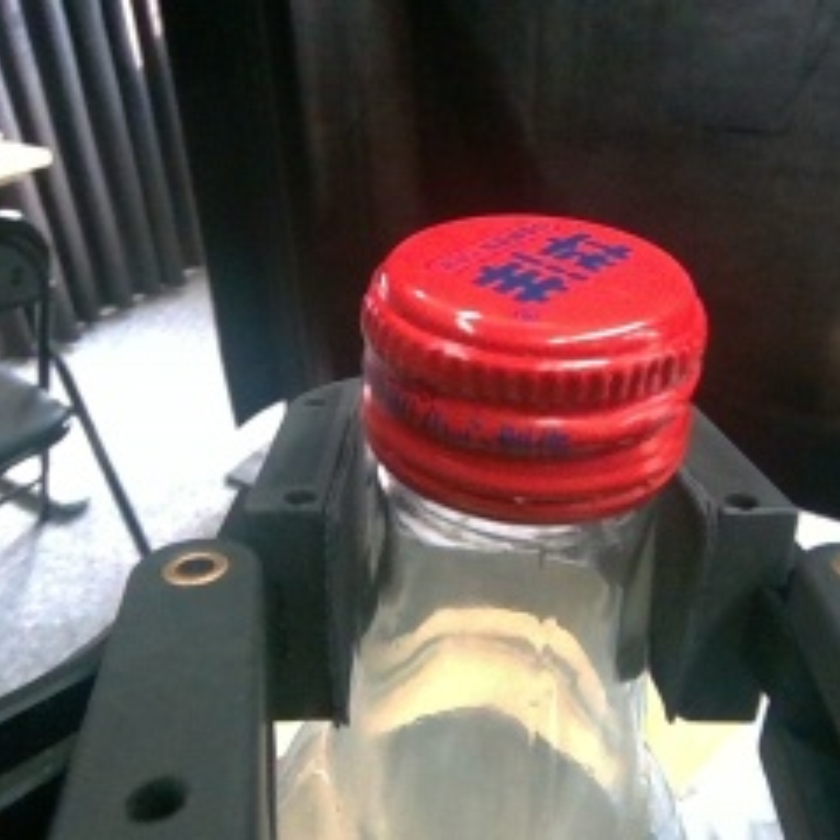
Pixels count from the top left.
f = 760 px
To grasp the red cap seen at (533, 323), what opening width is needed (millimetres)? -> 33 millimetres
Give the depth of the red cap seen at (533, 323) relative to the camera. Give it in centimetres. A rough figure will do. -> 7 centimetres
